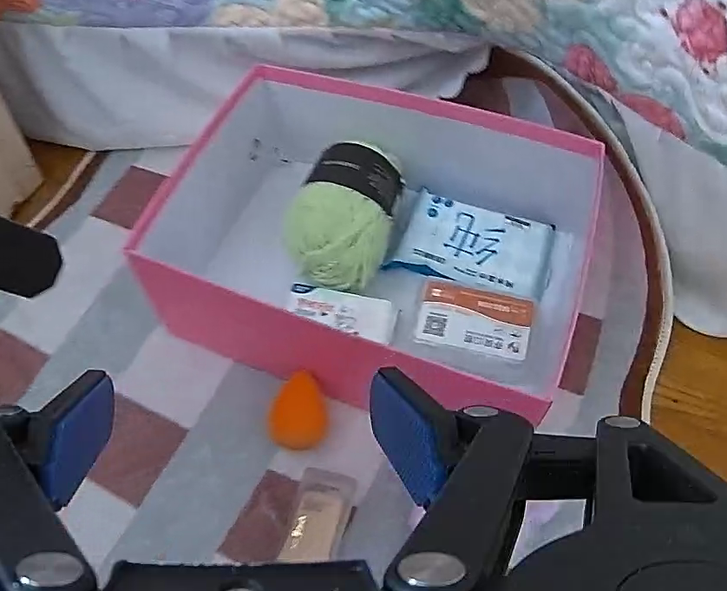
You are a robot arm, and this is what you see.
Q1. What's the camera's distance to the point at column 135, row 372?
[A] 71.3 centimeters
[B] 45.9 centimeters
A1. [B]

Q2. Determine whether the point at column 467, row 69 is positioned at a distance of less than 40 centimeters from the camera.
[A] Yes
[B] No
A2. [B]

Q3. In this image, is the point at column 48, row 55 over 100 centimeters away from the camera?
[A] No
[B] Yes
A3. [A]

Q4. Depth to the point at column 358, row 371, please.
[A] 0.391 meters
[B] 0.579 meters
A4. [A]

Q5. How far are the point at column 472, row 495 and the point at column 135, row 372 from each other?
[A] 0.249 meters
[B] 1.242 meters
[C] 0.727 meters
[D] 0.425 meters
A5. [D]

